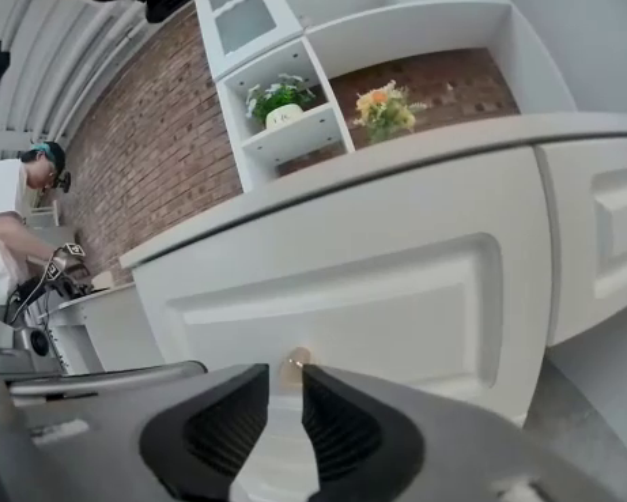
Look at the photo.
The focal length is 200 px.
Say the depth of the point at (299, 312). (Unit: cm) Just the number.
14.2

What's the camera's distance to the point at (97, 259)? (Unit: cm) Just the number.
117.9

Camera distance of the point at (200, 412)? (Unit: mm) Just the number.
52

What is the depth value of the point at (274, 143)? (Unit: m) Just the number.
0.530

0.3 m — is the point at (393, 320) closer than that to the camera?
yes

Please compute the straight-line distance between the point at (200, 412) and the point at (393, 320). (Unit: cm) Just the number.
11.9

